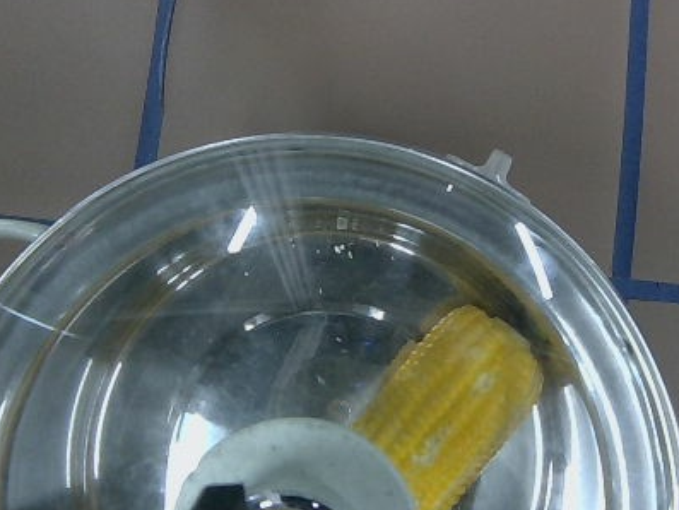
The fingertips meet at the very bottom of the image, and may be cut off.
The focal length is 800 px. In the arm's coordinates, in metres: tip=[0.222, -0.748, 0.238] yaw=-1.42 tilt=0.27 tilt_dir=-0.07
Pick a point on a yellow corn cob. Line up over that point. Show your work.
Yellow corn cob: pixel (452, 397)
Going straight down, the gripper lands at: (436, 422)
Gap right in the picture: about 0.006 m
Gap up in the picture: about 0.008 m
Picture right, in the arm's axes = (cos(yaw), sin(yaw)) = (cos(-1.42), sin(-1.42)) = (0.150, -0.989)
Picture up, in the arm's axes = (-sin(yaw), cos(yaw)) = (0.989, 0.150)
Move = gap right * picture right + gap up * picture up = 0.006 * (0.150, -0.989) + 0.008 * (0.989, 0.150) = (0.009, -0.005) m
Goal = tip + move = (0.222, -0.748) + (0.009, -0.005) = (0.231, -0.753) m
Distance to move = sqrt(0.009^2 + (-0.005)^2) = 0.010 m
Lined up already (within 0.02 m)? 0.010 < 0.02, so yes
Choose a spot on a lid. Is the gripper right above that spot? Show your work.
Lid: pixel (247, 281)
Going straight down, the gripper lands at: (436, 422)
Gap right in the picture: about -0.077 m
Gap up in the picture: about 0.056 m
Picture right, in the arm's axes = (cos(yaw), sin(yaw)) = (cos(-1.42), sin(-1.42)) = (0.150, -0.989)
Picture up, in the arm's axes = (-sin(yaw), cos(yaw)) = (0.989, 0.150)
Move = gap right * picture right + gap up * picture up = -0.077 * (0.150, -0.989) + 0.056 * (0.989, 0.150) = (0.044, 0.085) m
Goal = tip + move = (0.222, -0.748) + (0.044, 0.085) = (0.266, -0.663) m
Distance to move = sqrt(0.044^2 + 0.085^2) = 0.096 m
Lined up (within 0.02 m)? 0.096 >= 0.02, so no
